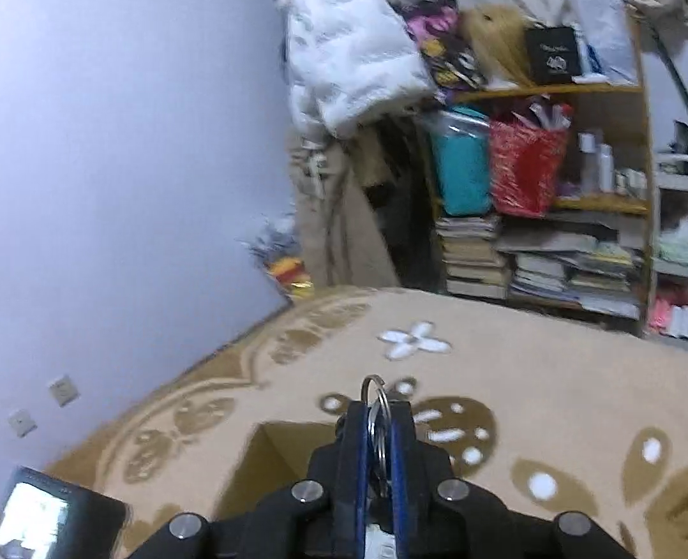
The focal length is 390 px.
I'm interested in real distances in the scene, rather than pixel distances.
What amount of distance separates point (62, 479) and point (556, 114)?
123.5cm

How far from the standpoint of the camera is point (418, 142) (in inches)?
49.72

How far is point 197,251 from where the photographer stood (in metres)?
1.297

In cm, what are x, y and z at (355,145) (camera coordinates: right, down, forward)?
(3.1, -43.3, 121.9)

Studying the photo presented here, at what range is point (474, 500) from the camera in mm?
70

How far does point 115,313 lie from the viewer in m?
1.130

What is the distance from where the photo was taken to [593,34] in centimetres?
70.0

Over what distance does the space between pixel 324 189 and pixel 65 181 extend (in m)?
0.844

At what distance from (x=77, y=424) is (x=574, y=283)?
1.675 meters

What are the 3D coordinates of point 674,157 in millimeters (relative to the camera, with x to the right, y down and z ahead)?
(776, -318, 662)

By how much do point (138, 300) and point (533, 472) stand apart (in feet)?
4.046

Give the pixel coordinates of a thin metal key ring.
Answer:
[375,398]

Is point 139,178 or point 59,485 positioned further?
point 139,178

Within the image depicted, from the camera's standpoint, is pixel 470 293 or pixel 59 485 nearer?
pixel 59 485

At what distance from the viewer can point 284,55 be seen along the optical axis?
1363mm

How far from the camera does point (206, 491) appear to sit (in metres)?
0.370

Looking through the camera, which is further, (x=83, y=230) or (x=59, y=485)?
(x=83, y=230)

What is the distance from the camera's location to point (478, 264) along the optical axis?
1.189m
